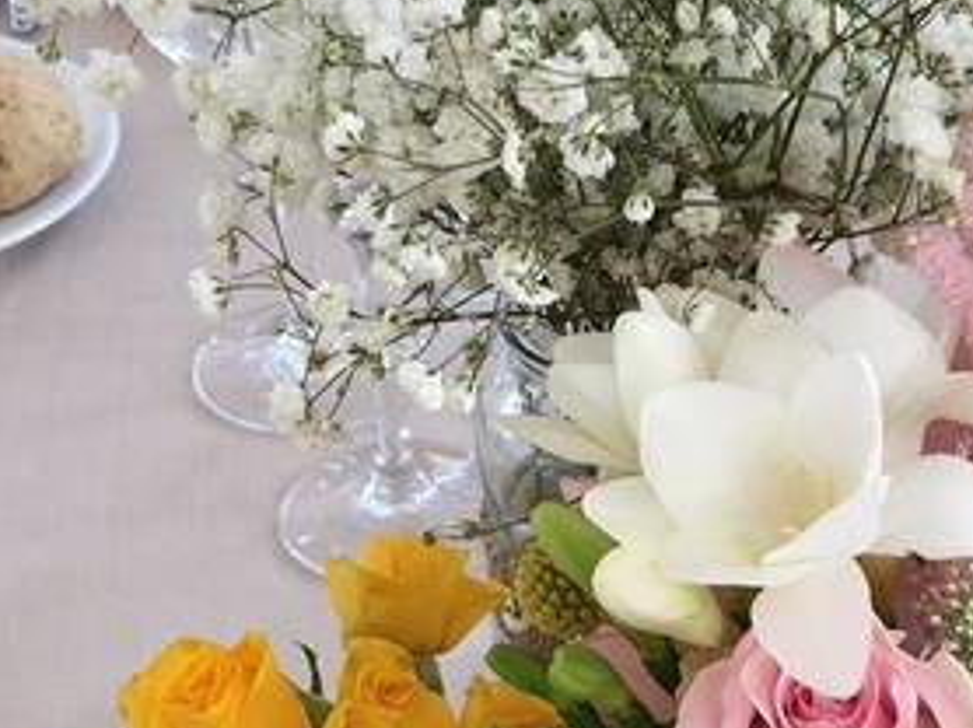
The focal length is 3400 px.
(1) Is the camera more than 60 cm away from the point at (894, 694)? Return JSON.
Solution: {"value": true}
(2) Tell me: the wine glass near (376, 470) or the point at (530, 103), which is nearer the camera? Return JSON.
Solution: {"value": "point at (530, 103)"}
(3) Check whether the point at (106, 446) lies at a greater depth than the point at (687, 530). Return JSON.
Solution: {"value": true}
